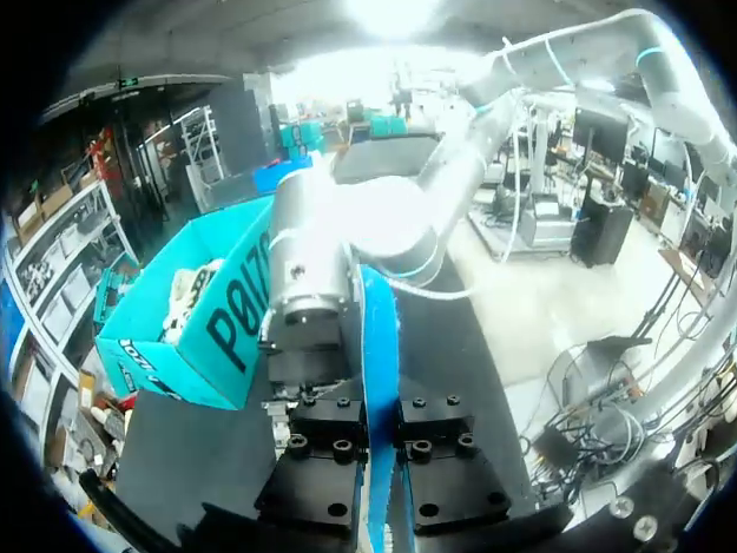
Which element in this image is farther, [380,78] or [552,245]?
[380,78]

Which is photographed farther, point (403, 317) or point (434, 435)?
point (403, 317)

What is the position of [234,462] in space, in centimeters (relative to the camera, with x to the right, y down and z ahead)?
(-18.5, 24.6, 22.6)

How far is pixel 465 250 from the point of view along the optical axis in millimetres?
1686

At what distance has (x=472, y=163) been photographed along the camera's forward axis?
0.35 meters

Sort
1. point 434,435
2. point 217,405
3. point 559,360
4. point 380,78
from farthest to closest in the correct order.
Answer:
point 380,78
point 559,360
point 217,405
point 434,435

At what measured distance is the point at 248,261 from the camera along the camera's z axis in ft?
1.20

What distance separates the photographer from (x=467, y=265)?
155.1 centimetres

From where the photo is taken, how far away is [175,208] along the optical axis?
8.774 feet

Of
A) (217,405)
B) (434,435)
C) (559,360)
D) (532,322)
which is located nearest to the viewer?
(434,435)

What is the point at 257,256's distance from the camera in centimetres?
39.4

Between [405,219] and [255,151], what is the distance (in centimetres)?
134.4

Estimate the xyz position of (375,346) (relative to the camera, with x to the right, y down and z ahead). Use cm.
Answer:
(0.3, 2.6, 8.9)

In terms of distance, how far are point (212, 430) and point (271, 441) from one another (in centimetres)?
10.5

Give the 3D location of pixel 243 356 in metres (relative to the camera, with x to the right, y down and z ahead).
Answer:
(-0.191, 0.120, 0.330)

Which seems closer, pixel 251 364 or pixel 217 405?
pixel 217 405

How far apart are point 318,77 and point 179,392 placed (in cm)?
415.7

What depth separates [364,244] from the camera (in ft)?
0.95

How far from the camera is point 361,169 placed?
1183 mm

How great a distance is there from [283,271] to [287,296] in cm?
2.9

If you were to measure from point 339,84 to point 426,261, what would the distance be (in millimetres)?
3955

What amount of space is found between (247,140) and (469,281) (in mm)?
1585

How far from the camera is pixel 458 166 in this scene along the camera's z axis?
0.34 metres
